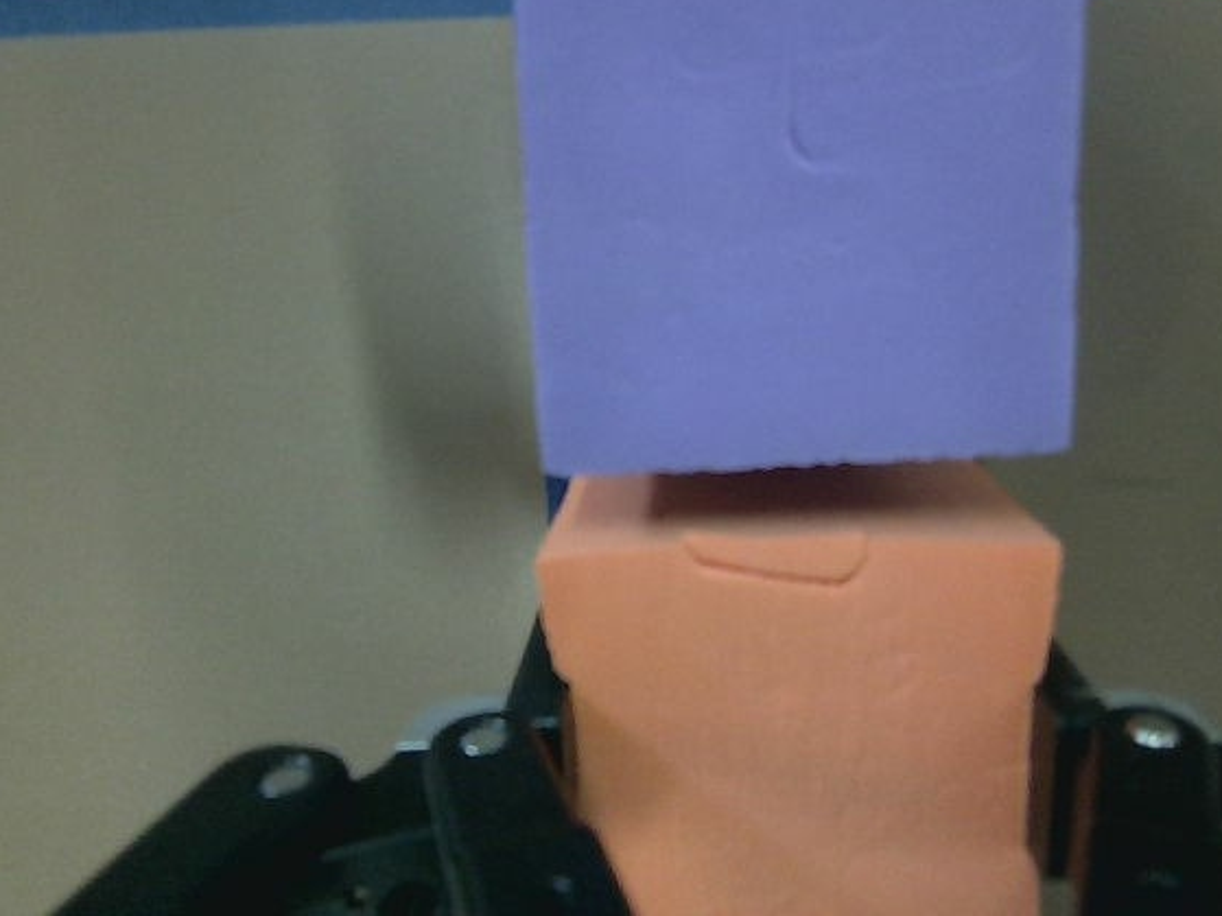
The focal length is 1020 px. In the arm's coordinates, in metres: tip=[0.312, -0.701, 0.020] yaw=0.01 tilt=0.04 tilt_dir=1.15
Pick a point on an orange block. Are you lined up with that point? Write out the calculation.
Orange block: pixel (799, 676)
Going straight down, the gripper lands at: (784, 636)
Error right in the image ≈ -0.001 m
Error up in the image ≈ 0.011 m (measured parallel to the ground, though from here the point appears below the landing spot)
Image right, in the arm's axes = (cos(yaw), sin(yaw)) = (cos(0.01), sin(0.01)) = (1.000, 0.010)
Image up, in the arm's axes = (-sin(yaw), cos(yaw)) = (-0.010, 1.000)
Move = error right × image right + error up × image up = -0.001 × (1.000, 0.010) + 0.011 × (-0.010, 1.000) = (-0.001, 0.011) m
New position = tip + move = (0.312, -0.701) + (-0.001, 0.011) = (0.311, -0.690) m
Length of the move = √((-0.001)² + 0.011²) = 0.011 m
Lined up (within 0.02 m)? 0.011 < 0.02, so yes
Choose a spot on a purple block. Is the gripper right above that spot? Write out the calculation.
Purple block: pixel (803, 173)
Going straight down, the gripper lands at: (784, 636)
Error right in the image ≈ -0.001 m
Error up in the image ≈ 0.069 m
Image right, in the arm's axes = (cos(yaw), sin(yaw)) = (cos(0.01), sin(0.01)) = (1.000, 0.010)
Image up, in the arm's axes = (-sin(yaw), cos(yaw)) = (-0.010, 1.000)
Move = error right × image right + error up × image up = -0.001 × (1.000, 0.010) + 0.069 × (-0.010, 1.000) = (-0.002, 0.069) m
New position = tip + move = (0.312, -0.701) + (-0.002, 0.069) = (0.310, -0.632) m
Length of the move = √((-0.002)² + 0.069²) = 0.069 m
Lined up (within 0.02 m)? 0.069 ≥ 0.02, so no
